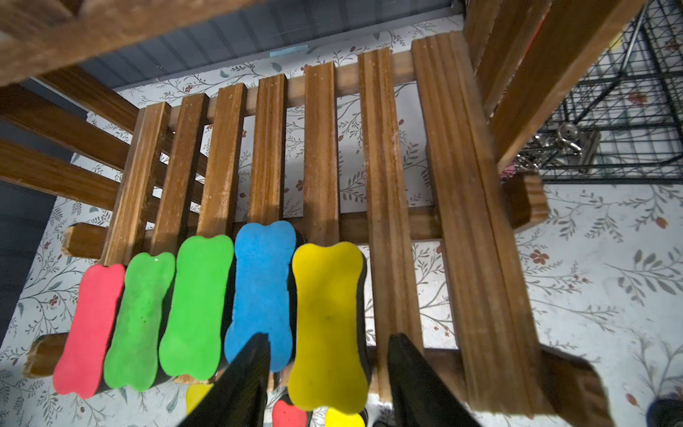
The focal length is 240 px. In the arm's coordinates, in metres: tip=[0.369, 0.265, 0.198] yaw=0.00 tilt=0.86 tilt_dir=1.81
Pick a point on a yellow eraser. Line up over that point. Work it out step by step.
Yellow eraser: pixel (327, 295)
Going straight down, the gripper lands at: (342, 340)
Gap right in the image ≈ -0.007 m
Gap up in the image ≈ 0.018 m
Image right, in the arm's axes = (cos(yaw), sin(yaw)) = (cos(0.00), sin(0.00)) = (1.000, 0.000)
Image up, in the arm's axes = (-sin(yaw), cos(yaw)) = (0.000, 1.000)
Move = gap right × image right + gap up × image up = -0.007 × (1.000, 0.000) + 0.018 × (0.000, 1.000) = (-0.007, 0.018) m
Goal = tip + move = (0.369, 0.265) + (-0.007, 0.018) = (0.362, 0.283) m
Distance to move = √((-0.007)² + 0.018²) = 0.019 m
Already lined up (within 0.02 m)? 0.019 < 0.02, so yes
